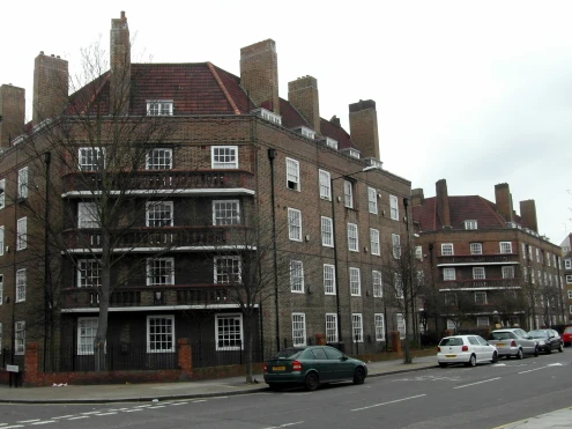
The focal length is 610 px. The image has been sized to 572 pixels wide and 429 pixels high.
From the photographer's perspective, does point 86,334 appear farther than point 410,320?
No

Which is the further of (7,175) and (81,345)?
(7,175)

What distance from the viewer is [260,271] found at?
957 inches

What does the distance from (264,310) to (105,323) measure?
321 inches

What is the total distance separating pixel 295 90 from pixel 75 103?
50.1ft

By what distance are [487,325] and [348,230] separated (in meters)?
37.0

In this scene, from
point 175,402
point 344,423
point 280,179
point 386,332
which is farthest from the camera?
point 386,332

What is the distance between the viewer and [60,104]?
2976 cm

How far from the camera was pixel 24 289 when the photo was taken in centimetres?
3204

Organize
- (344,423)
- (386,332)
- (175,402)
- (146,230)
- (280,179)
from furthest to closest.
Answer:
(386,332), (280,179), (146,230), (175,402), (344,423)

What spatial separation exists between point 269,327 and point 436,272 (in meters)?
42.3

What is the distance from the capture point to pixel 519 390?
1930 cm

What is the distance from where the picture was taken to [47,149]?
97.8 feet

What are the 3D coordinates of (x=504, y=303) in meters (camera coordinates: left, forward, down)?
(-21.14, 60.96, 8.66)

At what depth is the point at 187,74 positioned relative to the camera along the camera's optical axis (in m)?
34.0

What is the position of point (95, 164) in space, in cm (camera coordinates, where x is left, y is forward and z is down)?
(796, 2512, -208)

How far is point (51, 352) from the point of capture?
28065mm

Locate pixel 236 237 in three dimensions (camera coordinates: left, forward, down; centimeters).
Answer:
(225, 2750, 104)

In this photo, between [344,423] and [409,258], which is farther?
[409,258]

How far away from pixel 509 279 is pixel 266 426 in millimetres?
60590

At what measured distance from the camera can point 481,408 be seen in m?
15.2

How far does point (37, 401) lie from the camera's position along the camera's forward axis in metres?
19.2

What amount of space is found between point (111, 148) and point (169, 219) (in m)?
4.47
